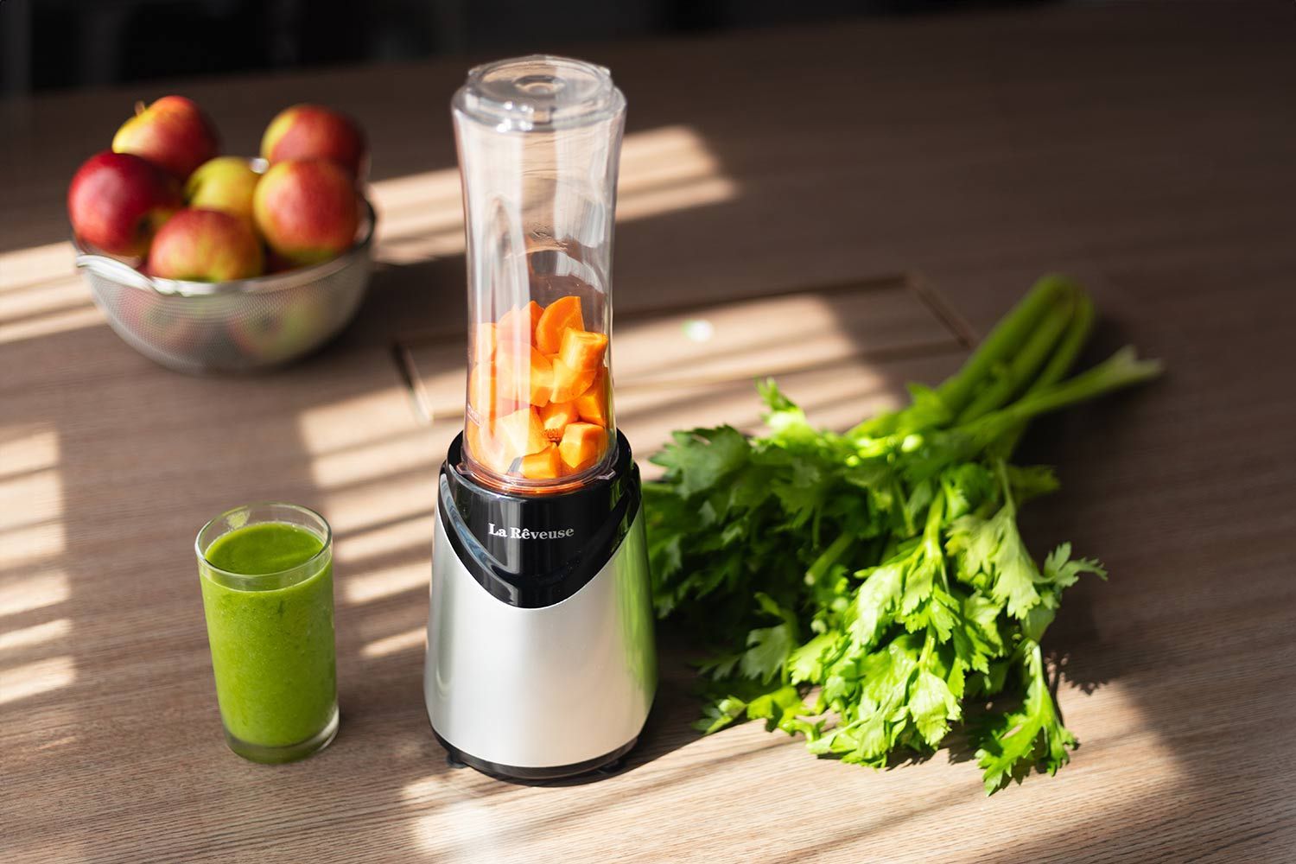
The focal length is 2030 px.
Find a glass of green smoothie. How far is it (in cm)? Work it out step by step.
Location: (270, 628)
Opposite edges: (259, 504), (282, 760)
Size in pixels = √((282 - 259)² + (760 - 504)²) = 257 px
Real size ≈ 13.2 cm
Depth = focal length · real size / size in pixels = 2030 · 13.2 / 257 = 104.3 cm
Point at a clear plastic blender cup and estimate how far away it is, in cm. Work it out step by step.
Location: (539, 270)
Opposite edges: (539, 56), (539, 491)
Size in pixels = 491 - 56 = 435 px
Real size ≈ 21.4 cm
Depth = focal length · real size / size in pixels = 2030 · 21.4 / 435 = 99.9 cm
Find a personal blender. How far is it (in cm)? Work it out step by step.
Location: (538, 444)
Opposite edges: (538, 56), (538, 776)
Size in pixels = 776 - 56 = 720 px
Real size ≈ 35.7 cm
Depth = focal length · real size / size in pixels = 2030 · 35.7 / 720 = 100.7 cm
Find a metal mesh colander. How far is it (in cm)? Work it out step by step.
Location: (231, 311)
Opposite edges: (109, 316), (358, 303)
Size in pixels = √((358 - 109)² + (316 - 303)²) = 249 px
Real size ≈ 16.1 cm
Depth = focal length · real size / size in pixels = 2030 · 16.1 / 249 = 131.3 cm
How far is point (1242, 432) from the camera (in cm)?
136.3
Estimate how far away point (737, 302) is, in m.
1.494
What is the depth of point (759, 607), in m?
1.140
